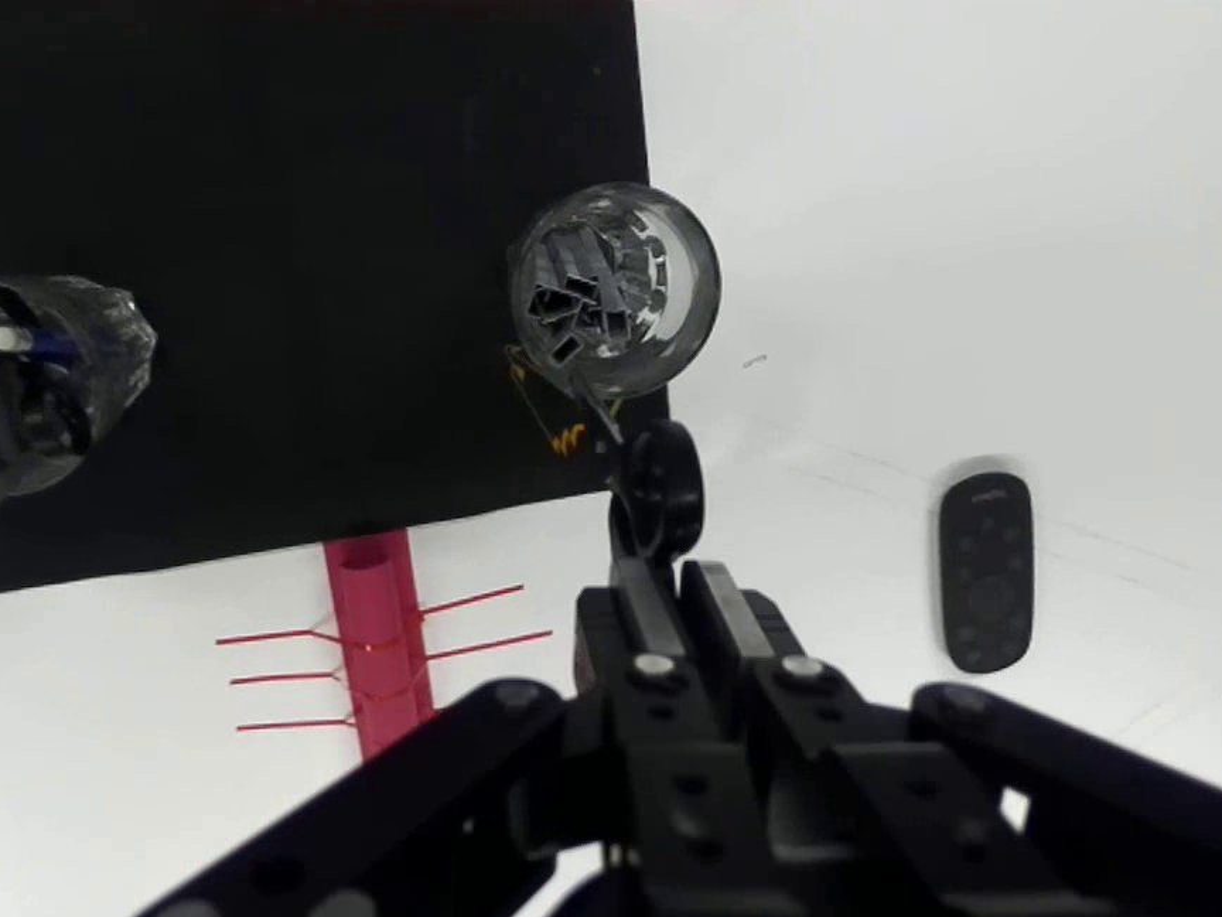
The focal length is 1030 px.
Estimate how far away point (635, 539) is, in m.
0.204
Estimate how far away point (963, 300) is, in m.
0.520
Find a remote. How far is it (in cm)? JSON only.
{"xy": [989, 572], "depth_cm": 56.6}
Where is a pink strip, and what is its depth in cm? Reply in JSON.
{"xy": [378, 609], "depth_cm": 51.9}
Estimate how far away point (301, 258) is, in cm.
48.3
